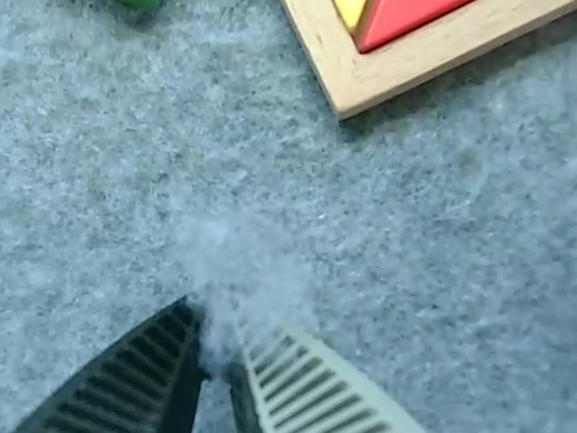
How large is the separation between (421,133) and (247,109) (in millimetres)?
39

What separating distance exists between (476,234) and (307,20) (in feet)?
0.190

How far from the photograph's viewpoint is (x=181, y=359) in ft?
0.349

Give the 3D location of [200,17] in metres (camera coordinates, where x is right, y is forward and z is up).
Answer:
(-0.020, 0.136, 0.046)

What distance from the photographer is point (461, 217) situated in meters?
0.128

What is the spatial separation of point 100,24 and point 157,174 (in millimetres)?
39

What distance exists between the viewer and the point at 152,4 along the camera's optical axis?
0.131 metres

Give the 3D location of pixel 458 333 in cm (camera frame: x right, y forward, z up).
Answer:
(3.5, 12.6, -2.5)

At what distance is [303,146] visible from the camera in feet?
0.432

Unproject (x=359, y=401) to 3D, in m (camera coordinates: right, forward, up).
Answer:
(0.011, 0.093, -0.029)

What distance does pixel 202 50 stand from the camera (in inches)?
5.32

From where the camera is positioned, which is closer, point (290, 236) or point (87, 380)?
point (87, 380)

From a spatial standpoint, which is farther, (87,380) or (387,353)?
(387,353)

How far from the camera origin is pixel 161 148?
134mm

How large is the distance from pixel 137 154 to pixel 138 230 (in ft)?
0.059

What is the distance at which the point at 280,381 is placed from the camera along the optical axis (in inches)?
3.98

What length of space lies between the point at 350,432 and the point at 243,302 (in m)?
0.039

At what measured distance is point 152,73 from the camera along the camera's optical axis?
0.136 meters

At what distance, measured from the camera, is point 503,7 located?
0.122 m

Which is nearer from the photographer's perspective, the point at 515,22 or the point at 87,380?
the point at 87,380

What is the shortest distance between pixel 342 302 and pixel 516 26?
0.066 m
